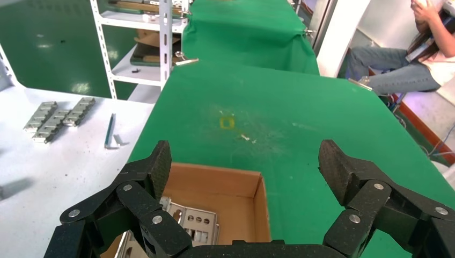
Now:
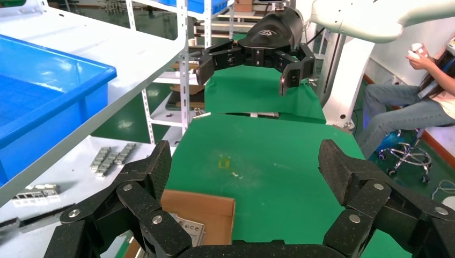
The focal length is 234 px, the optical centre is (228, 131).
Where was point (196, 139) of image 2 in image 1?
[183, 90]
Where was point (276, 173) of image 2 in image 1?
[298, 135]
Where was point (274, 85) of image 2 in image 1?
[266, 35]
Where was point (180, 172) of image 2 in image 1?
[166, 135]
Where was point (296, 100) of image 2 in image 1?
[290, 55]
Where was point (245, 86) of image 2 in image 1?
[232, 34]
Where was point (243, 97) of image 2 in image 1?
[230, 48]
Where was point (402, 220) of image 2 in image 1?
on the gripper
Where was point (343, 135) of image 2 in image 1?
[363, 91]
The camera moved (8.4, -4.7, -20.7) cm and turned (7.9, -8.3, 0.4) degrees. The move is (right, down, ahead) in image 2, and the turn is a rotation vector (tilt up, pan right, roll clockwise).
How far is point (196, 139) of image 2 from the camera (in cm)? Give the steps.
Match in image 1: (183, 90)
Lens distortion: small
Corrected for the turn = (183, 90) rotated by (-7.9, 8.3, -0.4) degrees = (218, 123)
Disparity in x = 218 - 196 = 22 px
Pixels from centre = 218 - 228 = -10 px
Depth = (focal length * move right - pixels from centre * move ahead) / disparity = (234 * 8.4 - (-10) * (-20.7)) / 22 = (1965.6 - 207) / 22 = 1758.6 / 22 = 79.9 cm
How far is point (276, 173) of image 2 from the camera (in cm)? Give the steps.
Match in image 1: (298, 135)
Lens distortion: small
Corrected for the turn = (298, 135) rotated by (-7.9, 8.3, -0.4) degrees = (338, 168)
Disparity in x = 338 - 276 = 62 px
Pixels from centre = 338 - 228 = 110 px
Depth = (focal length * move right - pixels from centre * move ahead) / disparity = (234 * 8.4 - 110 * (-20.7)) / 62 = (1965.6 - (-2277)) / 62 = 4242.6 / 62 = 68.4 cm
